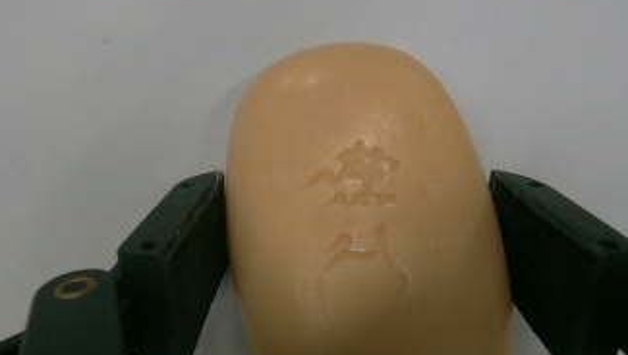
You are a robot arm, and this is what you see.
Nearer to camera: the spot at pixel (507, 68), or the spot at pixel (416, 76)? The spot at pixel (416, 76), it seems.
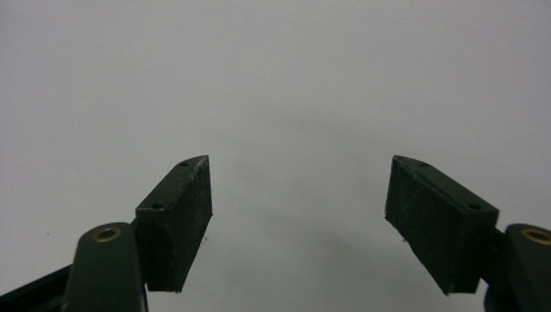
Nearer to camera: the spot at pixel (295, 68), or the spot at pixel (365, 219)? The spot at pixel (365, 219), it seems.
